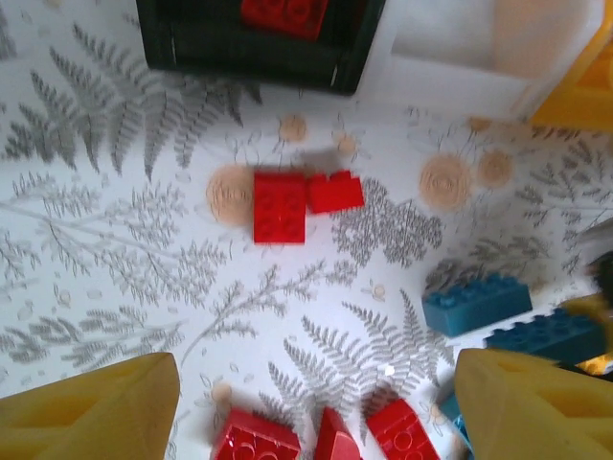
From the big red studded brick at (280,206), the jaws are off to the right as seen in the photo.
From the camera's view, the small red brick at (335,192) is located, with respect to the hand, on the right.
